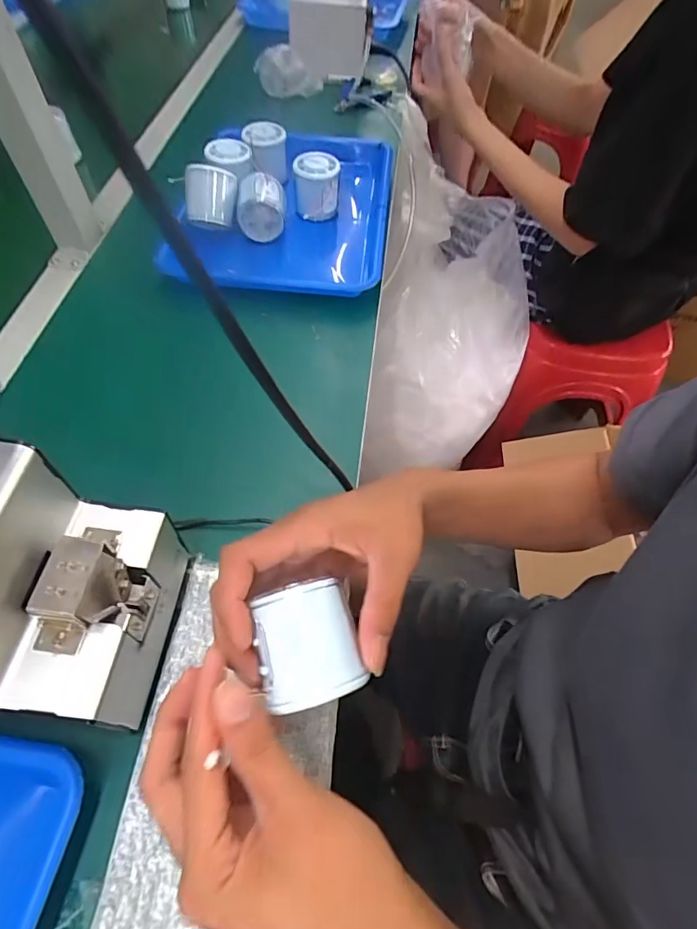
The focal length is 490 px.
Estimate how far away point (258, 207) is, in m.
0.56
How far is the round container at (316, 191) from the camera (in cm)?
61.1
